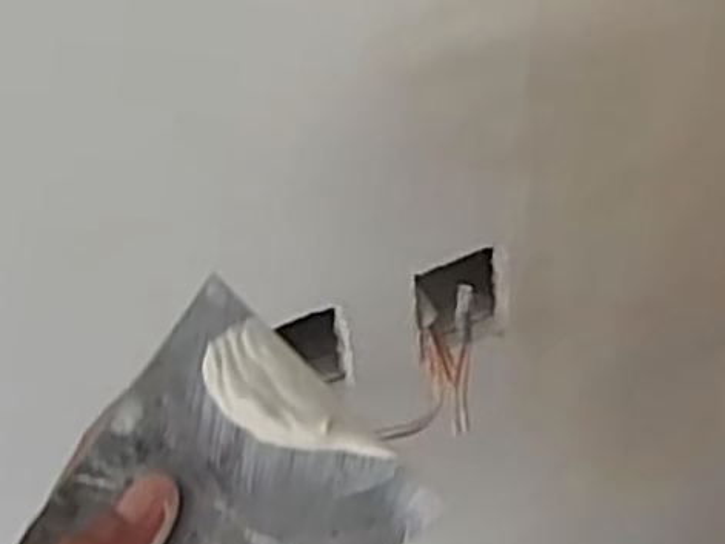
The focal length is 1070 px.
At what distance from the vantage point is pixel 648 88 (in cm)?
55.2

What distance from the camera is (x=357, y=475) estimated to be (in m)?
0.308

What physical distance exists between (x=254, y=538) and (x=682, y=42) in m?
0.359

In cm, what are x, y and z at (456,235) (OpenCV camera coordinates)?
(5.1, -2.0, 57.2)

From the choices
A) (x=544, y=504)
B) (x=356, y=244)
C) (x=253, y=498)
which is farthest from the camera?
(x=544, y=504)

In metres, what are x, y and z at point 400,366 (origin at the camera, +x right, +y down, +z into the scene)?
(0.022, 0.052, 0.597)

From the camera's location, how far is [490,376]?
66.6cm

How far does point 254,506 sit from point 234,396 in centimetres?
3.3

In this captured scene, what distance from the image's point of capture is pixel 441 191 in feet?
1.821

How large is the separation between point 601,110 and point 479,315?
0.148m

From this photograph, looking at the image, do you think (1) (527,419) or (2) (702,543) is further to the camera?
(2) (702,543)

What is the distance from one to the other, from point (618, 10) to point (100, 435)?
0.323m

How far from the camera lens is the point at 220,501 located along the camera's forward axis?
0.321 metres

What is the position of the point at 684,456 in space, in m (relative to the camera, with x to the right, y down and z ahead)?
(0.271, 0.155, 0.890)

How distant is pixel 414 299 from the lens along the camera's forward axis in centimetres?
58.3

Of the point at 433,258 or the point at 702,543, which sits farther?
the point at 702,543

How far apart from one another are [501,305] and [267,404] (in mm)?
333

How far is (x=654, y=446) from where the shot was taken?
0.856 metres

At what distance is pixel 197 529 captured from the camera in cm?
32.1

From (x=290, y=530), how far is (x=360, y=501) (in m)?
0.023

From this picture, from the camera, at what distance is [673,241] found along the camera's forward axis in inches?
26.95

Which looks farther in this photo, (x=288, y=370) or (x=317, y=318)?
(x=317, y=318)

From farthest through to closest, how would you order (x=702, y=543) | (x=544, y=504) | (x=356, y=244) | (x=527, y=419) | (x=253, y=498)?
(x=702, y=543) > (x=544, y=504) > (x=527, y=419) > (x=356, y=244) > (x=253, y=498)
